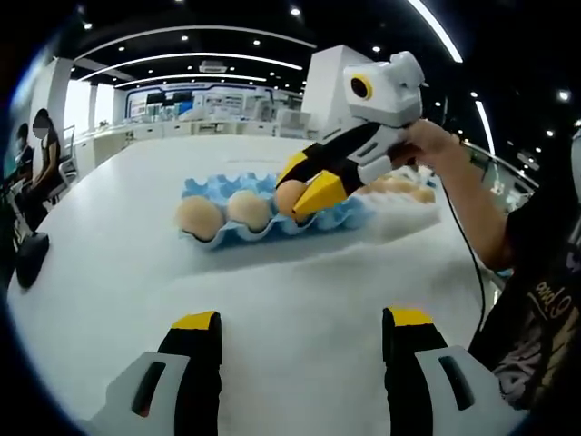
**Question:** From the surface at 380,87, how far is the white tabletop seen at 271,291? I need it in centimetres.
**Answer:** Around 20.7 centimeters.

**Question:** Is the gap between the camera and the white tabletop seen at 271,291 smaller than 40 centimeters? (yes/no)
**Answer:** Yes.

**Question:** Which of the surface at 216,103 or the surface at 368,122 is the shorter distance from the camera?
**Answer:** The surface at 368,122.

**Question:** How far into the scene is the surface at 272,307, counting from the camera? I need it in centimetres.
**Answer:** Around 13.4 centimeters.

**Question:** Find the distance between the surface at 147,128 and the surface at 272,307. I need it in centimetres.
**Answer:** Around 279.6 centimeters.

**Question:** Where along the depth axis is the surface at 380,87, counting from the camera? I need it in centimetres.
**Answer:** Around 13.5 centimeters.

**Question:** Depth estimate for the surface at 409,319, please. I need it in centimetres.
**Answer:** Around 8.2 centimeters.

